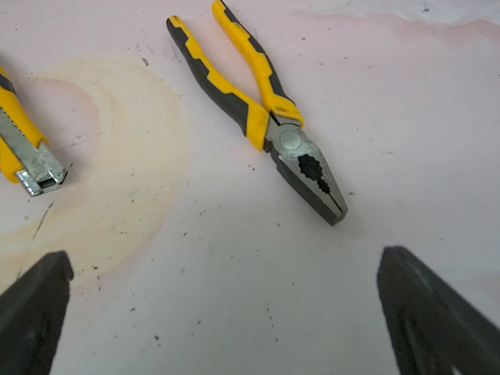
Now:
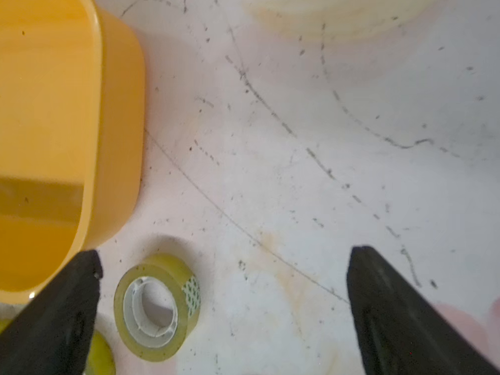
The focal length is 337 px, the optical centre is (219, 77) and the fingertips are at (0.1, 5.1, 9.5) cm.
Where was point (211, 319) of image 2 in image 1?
out of view
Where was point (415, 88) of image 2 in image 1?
[96, 366]
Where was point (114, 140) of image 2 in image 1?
out of view
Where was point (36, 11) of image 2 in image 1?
out of view
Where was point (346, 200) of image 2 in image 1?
out of view
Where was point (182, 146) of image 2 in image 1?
out of view
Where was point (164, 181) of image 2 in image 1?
out of view
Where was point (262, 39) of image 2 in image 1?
out of view
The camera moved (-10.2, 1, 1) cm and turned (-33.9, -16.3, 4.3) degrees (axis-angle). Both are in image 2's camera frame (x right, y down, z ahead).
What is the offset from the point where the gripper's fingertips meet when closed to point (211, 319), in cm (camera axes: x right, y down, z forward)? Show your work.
In image 1: out of view, so can't triangulate
Depth by eye ≈ 19.8 cm
Right of the camera ≈ -0.5 cm
Down from the camera ≈ 13.3 cm
From the fingertips = (right, down, depth) - fingertips = (-0.5, 13.3, 19.8) - (0.1, 5.1, 9.5) = (-0.6, 8.2, 10.3) cm
Is that point where the fingertips would close? no
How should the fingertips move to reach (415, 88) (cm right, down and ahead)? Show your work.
In image 1: (96, 366)
Lens distortion: small
Corrected for the turn = (96, 366) rotated by (33.9, 16.3, -4.3) degrees = (225, 113)
Parallax in x = 225 - 415 = -190 px
Pixels from centre = 225 - 219 = 6 px
Depth = (focal length * move right - pixels from centre * move ahead) / parallax = (337 * (-10.2) - 6 * 1) / (-190) = (-3437.4 - 6) / (-190) = -3443.4 / (-190) = 18.1 cm
Right of the camera = (x - centre x) * depth / focal length = (415 - 219) * 18.1 / 337 = 10.5 cm
Down from the camera = (y - centre y) * depth / focal length = (88 - 77) * 18.1 / 337 = 0.6 cm
From the fingertips = (right, down, depth) - fingertips = (10.5, 0.6, 18.1) - (0.1, 5.1, 9.5) = (10.4, -4.5, 8.6) cm
Is that point where the fingertips would close? no
